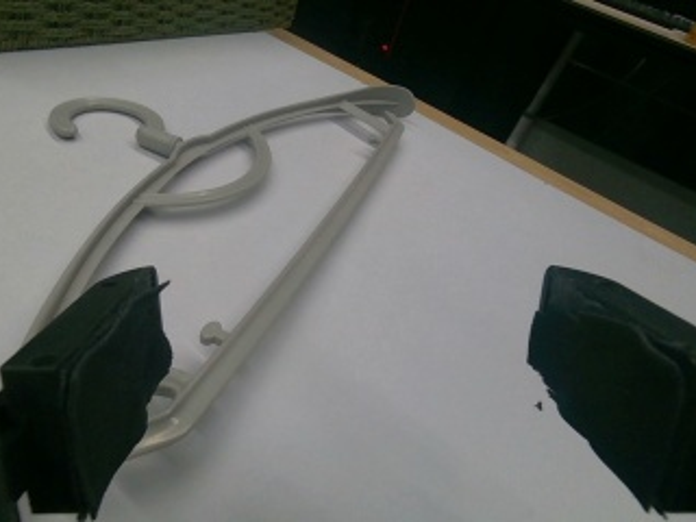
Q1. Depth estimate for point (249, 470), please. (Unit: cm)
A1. I'd say 15.4 cm.

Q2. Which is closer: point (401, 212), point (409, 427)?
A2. Closer: point (409, 427)

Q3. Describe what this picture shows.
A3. A grey plastic clothes hanger lies on a white surface between two dark gripper fingers, with a dark area in the background.

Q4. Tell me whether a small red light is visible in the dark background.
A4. Yes, it is

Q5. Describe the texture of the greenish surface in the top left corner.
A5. Woven, wicker-like texture

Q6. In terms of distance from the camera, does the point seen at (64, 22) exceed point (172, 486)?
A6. yes

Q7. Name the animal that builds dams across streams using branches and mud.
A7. The beaver builds dams from branches and mud.

